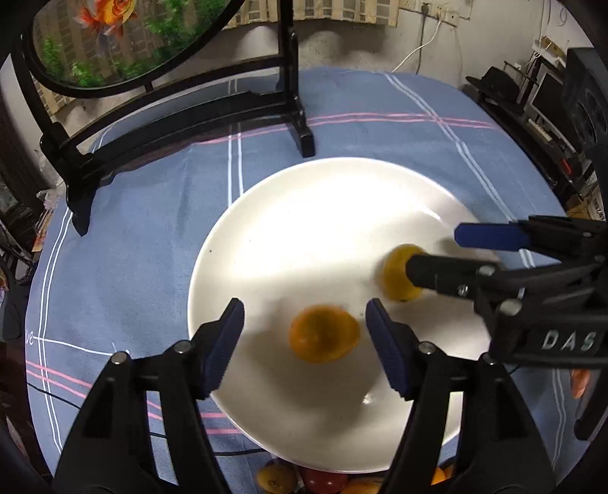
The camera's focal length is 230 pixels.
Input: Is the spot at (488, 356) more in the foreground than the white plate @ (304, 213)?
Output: Yep
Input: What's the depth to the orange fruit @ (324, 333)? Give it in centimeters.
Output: 13.0 cm
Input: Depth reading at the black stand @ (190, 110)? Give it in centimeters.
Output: 23.7 cm
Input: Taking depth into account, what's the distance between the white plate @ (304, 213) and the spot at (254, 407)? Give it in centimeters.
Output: 16.1 cm
